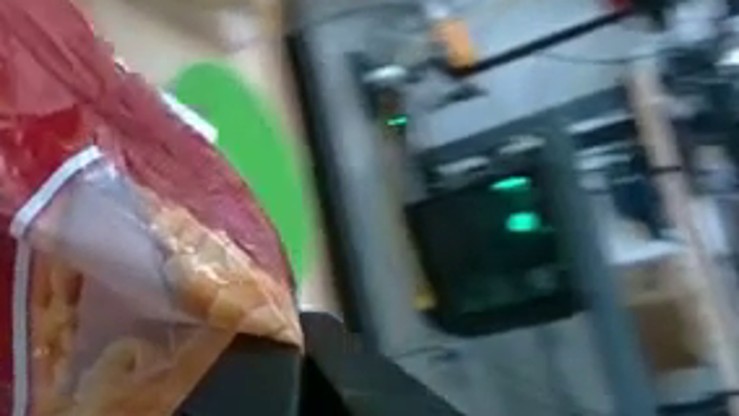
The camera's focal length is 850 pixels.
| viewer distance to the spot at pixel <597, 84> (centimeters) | 345.9 |
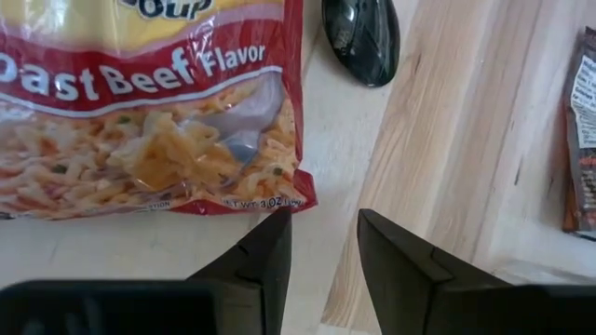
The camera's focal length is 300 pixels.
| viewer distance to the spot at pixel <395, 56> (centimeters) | 14.8 |
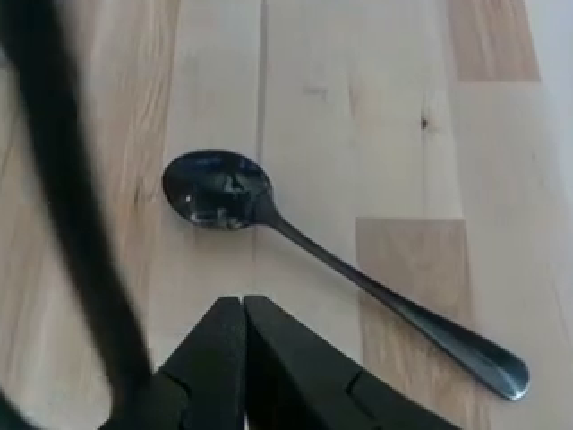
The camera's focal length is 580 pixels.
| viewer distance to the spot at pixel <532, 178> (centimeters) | 27.4 |
